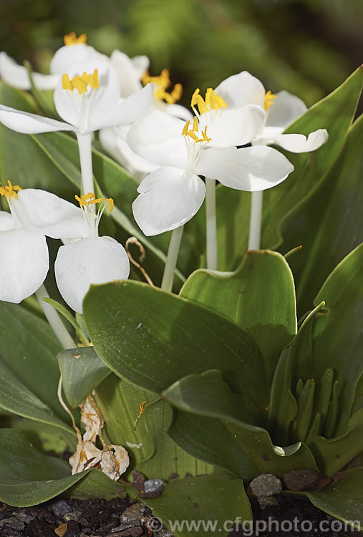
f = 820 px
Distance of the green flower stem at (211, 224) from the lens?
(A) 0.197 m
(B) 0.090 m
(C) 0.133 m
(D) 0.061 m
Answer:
(A)
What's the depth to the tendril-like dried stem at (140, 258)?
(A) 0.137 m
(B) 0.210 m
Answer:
(B)
